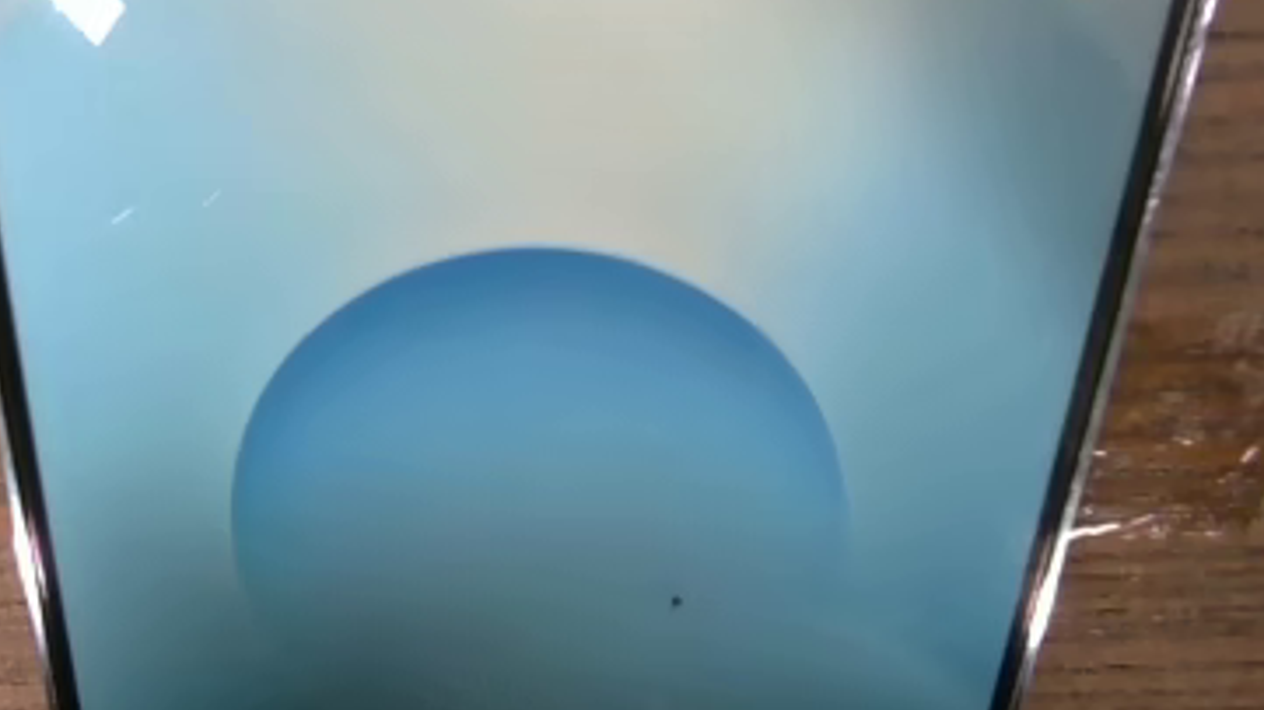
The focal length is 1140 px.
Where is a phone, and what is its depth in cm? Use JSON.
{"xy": [558, 127], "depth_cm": 6.8}
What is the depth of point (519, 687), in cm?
8.2
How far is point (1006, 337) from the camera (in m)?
0.072
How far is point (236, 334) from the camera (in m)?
0.072
